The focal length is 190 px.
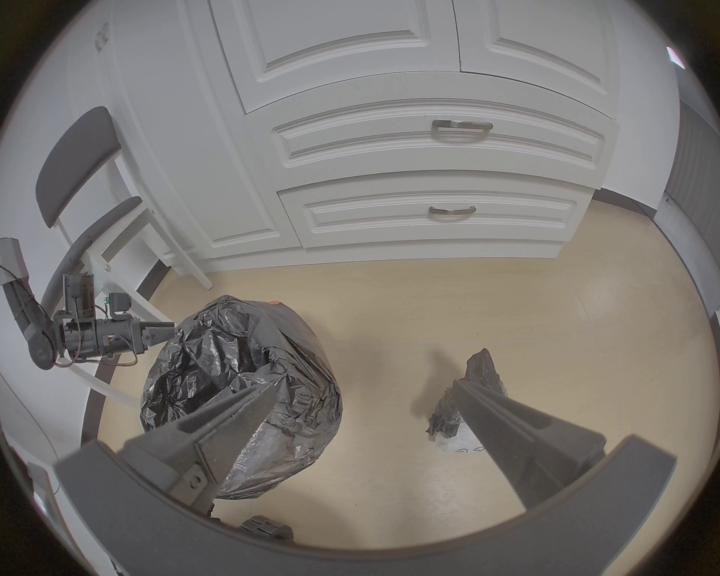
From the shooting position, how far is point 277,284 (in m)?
0.593

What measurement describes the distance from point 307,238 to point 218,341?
375mm

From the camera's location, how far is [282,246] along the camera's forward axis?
1.815ft

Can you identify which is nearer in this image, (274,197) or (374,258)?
(274,197)

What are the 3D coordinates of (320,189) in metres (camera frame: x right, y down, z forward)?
(-0.089, -0.220, 0.401)

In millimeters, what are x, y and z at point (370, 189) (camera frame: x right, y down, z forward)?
(23, -212, 391)

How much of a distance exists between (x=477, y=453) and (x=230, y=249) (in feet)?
2.765

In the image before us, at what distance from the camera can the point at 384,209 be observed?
426 millimetres

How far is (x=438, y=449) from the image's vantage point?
0.871 feet

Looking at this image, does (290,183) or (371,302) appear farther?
(371,302)

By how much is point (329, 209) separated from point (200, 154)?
35.8cm

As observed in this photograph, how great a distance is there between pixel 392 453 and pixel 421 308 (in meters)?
0.314

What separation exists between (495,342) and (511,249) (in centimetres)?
28.7

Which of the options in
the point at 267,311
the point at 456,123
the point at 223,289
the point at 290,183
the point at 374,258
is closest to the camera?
the point at 267,311

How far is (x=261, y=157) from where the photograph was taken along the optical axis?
336mm

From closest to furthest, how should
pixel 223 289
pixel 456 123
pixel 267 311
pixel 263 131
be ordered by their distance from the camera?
pixel 267 311 → pixel 456 123 → pixel 263 131 → pixel 223 289

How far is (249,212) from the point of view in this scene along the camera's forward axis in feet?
1.513

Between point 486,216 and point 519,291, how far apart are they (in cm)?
21.5

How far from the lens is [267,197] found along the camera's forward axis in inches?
16.63

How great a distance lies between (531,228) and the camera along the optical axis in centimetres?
39.0

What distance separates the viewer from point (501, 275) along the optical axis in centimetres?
46.6

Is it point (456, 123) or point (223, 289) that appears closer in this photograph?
point (456, 123)

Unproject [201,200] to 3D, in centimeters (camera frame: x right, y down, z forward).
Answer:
(-45.3, -25.1, 42.9)
